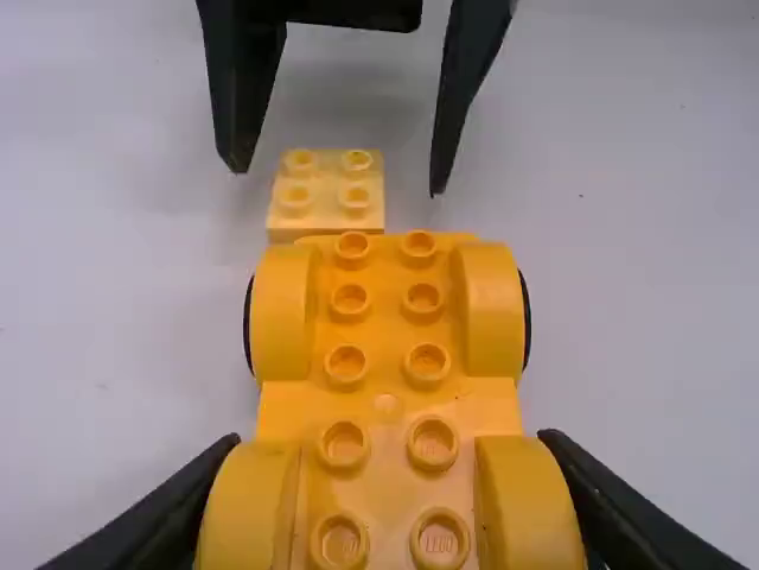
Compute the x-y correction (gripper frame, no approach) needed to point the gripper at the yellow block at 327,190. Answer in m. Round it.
left by 0.02, then up by 0.04
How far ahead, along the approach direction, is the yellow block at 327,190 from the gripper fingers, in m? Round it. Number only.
0.06
